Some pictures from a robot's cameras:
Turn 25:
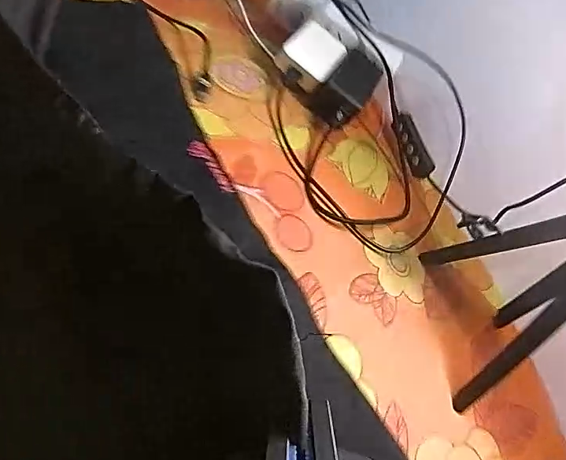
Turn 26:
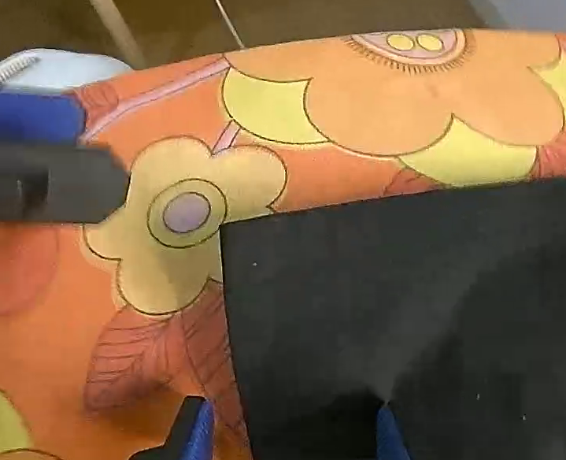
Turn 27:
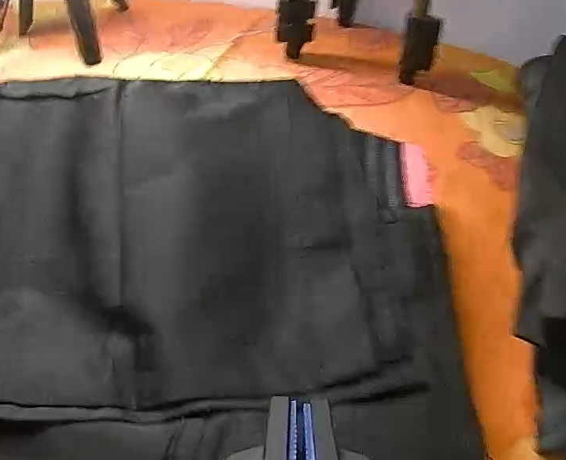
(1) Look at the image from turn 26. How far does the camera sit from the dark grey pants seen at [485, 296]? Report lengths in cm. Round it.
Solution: 13
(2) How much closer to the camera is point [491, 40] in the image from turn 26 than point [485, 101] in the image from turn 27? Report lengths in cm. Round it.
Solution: 13
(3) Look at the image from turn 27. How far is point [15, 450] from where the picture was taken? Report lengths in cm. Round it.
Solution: 13
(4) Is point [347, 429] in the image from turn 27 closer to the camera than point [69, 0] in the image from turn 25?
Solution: Yes.
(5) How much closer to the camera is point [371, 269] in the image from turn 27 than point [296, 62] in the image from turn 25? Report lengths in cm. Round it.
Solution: 22
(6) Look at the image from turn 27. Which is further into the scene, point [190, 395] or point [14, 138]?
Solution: point [14, 138]
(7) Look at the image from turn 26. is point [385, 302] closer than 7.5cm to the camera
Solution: No.
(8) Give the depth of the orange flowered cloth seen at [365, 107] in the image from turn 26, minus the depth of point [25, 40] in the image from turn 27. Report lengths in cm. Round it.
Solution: -19
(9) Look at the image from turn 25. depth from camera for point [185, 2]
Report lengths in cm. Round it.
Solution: 45
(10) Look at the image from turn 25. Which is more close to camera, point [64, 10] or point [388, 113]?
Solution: point [64, 10]
